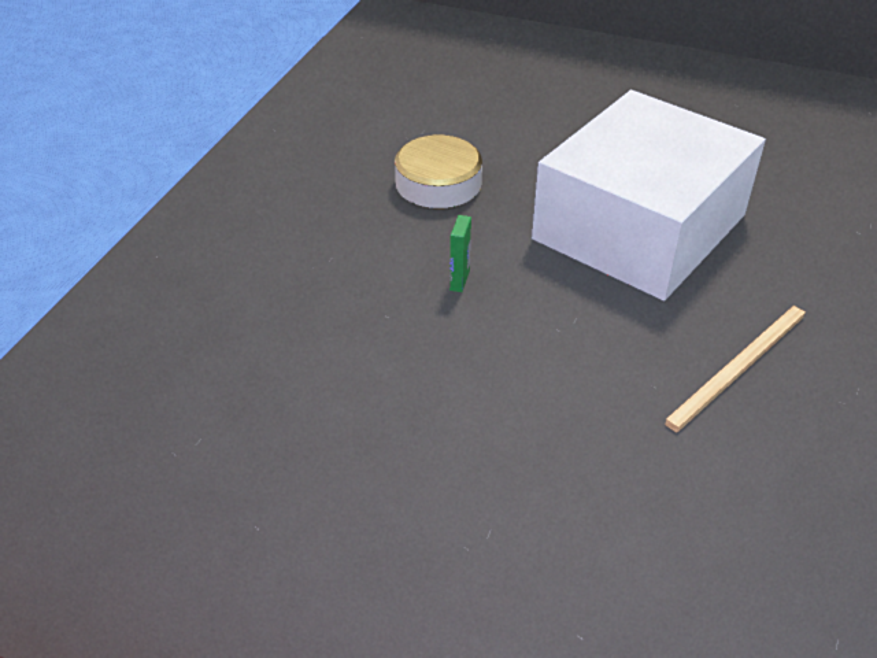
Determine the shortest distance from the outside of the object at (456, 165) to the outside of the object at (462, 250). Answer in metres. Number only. 0.088
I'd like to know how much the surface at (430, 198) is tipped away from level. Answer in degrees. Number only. 90
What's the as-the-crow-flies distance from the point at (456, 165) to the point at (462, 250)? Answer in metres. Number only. 0.146
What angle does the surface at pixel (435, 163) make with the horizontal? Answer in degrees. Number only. 0
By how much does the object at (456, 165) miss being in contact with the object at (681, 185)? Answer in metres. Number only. 0.078
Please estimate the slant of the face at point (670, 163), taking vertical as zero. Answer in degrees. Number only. 90
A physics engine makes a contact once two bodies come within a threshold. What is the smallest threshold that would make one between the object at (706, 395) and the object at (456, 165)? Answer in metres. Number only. 0.300
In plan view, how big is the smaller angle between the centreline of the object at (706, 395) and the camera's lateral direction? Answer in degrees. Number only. 44
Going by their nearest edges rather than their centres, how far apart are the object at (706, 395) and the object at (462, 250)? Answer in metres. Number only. 0.213
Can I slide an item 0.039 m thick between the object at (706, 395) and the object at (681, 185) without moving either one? yes
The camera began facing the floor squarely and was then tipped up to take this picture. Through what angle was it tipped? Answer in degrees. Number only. 46
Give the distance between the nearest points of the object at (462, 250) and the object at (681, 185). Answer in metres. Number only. 0.076
